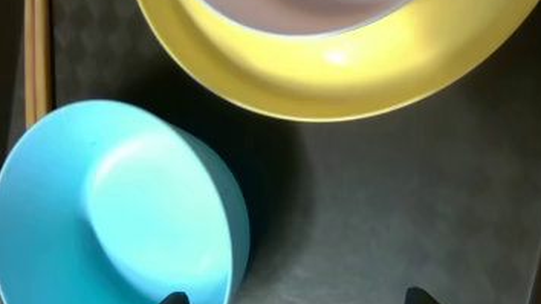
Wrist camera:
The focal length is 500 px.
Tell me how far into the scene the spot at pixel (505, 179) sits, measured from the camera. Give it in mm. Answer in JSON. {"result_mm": 190}
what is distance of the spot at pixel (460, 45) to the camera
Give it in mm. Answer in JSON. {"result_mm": 187}
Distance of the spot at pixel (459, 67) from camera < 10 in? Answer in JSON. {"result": true}
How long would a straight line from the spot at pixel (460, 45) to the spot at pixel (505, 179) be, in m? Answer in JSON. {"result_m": 0.055}
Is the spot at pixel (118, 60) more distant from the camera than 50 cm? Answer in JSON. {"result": false}
